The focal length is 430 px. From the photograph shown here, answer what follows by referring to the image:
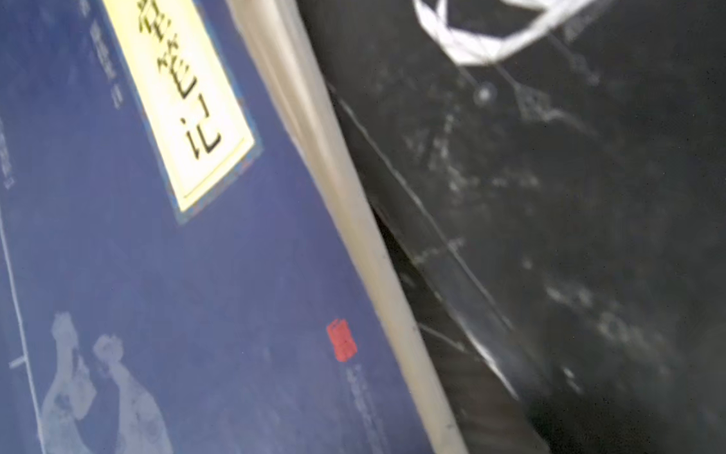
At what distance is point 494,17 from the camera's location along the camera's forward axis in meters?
0.09

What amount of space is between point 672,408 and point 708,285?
0.02 m

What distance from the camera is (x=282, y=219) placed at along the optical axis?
0.09 m

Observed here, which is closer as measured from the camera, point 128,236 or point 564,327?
point 564,327

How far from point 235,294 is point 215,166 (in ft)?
0.09

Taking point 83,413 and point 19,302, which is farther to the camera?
point 19,302

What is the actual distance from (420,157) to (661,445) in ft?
0.21

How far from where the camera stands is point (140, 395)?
4.28 inches

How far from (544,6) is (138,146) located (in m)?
0.10

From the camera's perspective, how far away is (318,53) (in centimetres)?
11.0

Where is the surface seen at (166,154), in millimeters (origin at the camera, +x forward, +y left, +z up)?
(108, 49, 16)

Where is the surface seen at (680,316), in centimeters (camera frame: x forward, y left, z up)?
(6.9, -5.0, -1.4)

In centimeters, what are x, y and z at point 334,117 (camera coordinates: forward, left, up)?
(9.5, 0.6, 2.1)

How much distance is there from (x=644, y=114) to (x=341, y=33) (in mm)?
65

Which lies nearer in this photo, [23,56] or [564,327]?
[564,327]

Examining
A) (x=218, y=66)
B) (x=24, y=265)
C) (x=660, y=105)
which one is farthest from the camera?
(x=24, y=265)

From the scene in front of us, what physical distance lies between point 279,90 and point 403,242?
0.04 metres

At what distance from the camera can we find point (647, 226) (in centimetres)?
7.3

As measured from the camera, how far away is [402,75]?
9.7cm

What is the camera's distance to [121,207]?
0.12 metres

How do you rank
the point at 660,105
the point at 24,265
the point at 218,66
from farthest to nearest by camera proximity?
the point at 24,265 → the point at 218,66 → the point at 660,105

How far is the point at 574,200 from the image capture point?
79mm

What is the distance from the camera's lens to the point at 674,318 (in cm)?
6.9
